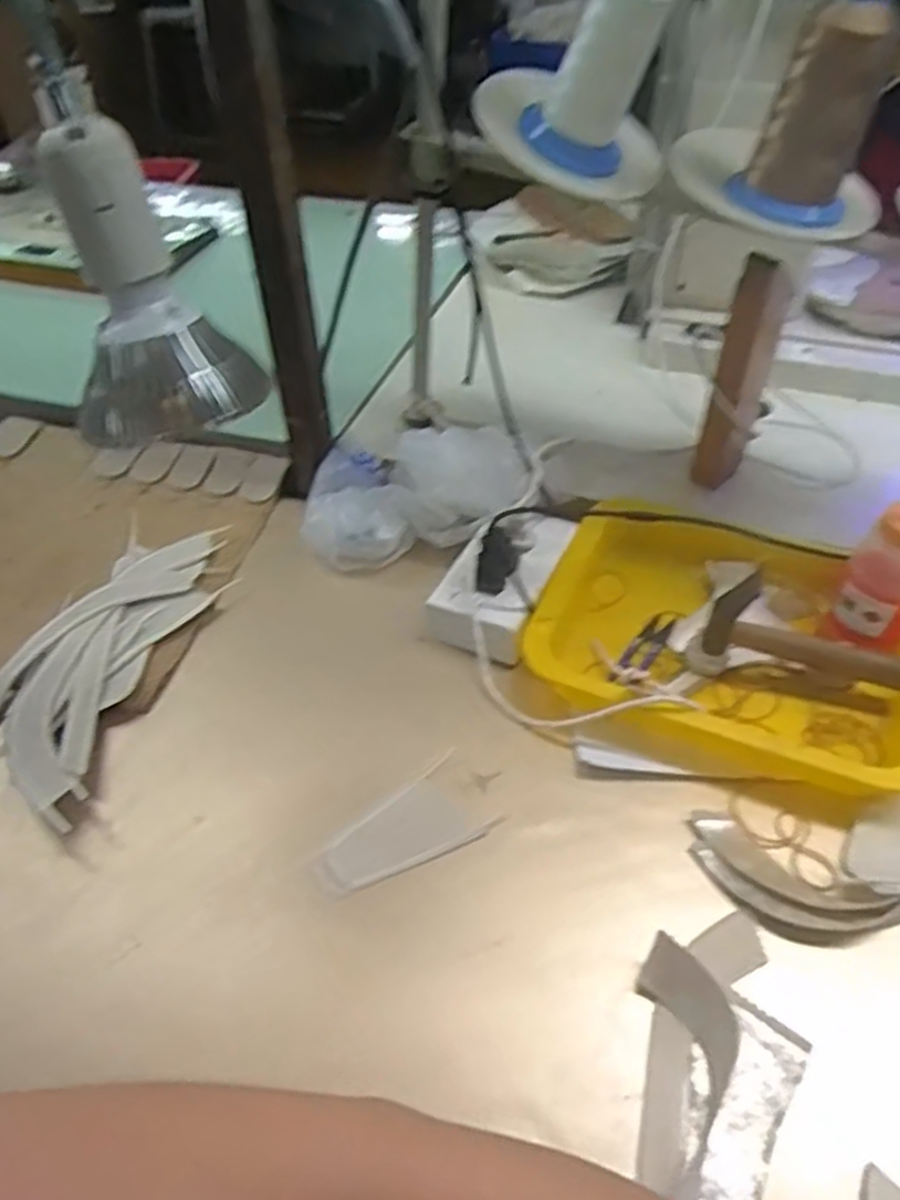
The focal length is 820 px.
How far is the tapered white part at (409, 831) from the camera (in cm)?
49.5
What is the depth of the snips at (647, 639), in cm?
58.1
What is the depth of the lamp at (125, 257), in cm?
36.4
